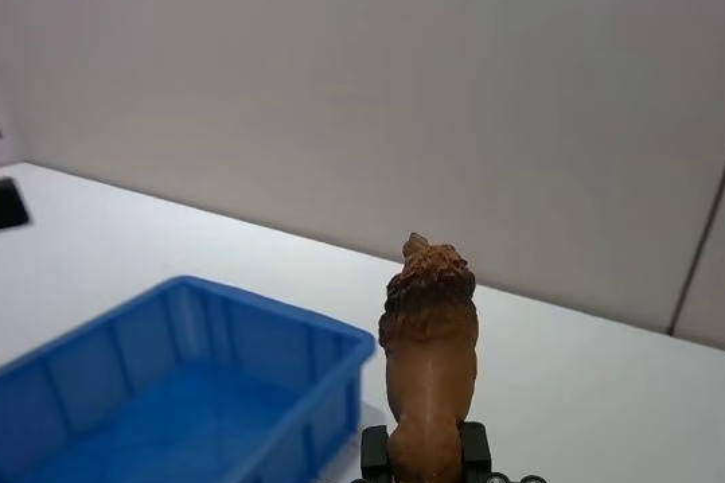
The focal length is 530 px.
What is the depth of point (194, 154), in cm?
66.5
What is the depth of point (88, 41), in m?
0.66
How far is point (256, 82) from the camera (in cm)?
57.7
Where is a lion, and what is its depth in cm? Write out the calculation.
Position in the image: (428, 347)
Endpoints: (388, 392), (472, 392)
Apparent size = 472 - 388 = 84 px
True size: about 2.7 cm
Distance from the camera = focal length * true size / apparent size = 530 * 2.7 / 84 = 17.0 cm
